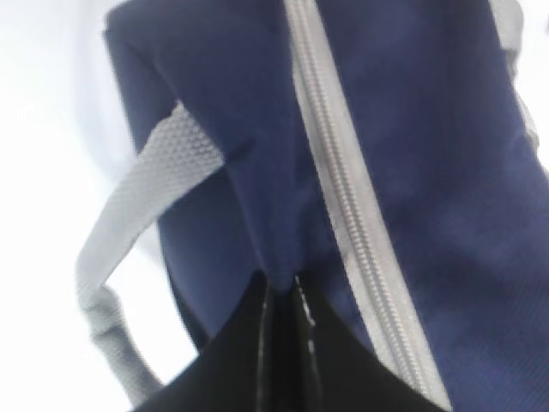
distance camera to the spot at pixel (72, 233): 30 cm.
the spot at pixel (544, 107) camera depth: 38 cm.
3D dist the spot at pixel (3, 184) to the spot at pixel (17, 389): 14 cm.
the spot at pixel (17, 389) or the spot at pixel (186, 374) nearer camera: The spot at pixel (186, 374).
farther of the spot at pixel (15, 372) and the spot at pixel (228, 353): The spot at pixel (15, 372).
true distance the spot at pixel (186, 374) to the spot at pixel (15, 372): 29 cm.
